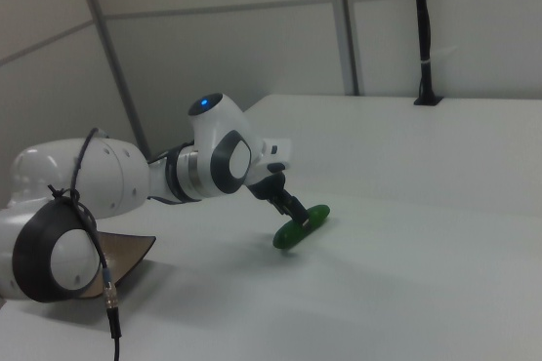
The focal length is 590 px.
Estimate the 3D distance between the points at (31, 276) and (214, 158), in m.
0.41
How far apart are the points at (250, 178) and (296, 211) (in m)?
0.12
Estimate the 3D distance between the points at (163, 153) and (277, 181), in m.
0.22
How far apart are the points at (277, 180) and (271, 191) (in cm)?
2.4
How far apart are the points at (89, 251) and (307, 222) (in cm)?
59.1
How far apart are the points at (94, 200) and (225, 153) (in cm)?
28.5
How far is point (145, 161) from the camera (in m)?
0.83
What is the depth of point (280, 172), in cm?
115.7
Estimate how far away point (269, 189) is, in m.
1.14
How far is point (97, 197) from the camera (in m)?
0.76
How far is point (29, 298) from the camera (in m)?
0.66
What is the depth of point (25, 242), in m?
0.63
